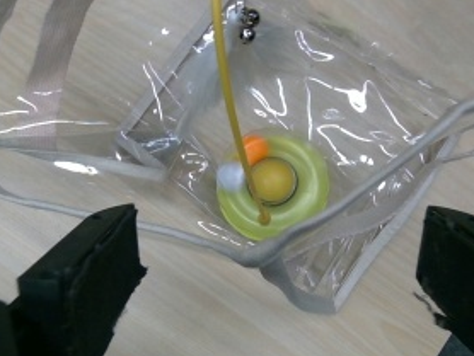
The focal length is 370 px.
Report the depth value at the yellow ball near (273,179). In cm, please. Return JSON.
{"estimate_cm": 30.1}
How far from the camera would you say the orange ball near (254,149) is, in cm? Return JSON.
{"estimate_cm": 30.6}
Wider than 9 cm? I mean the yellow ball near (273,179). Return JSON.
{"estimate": false}
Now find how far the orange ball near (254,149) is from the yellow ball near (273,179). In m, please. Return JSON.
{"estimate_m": 0.030}
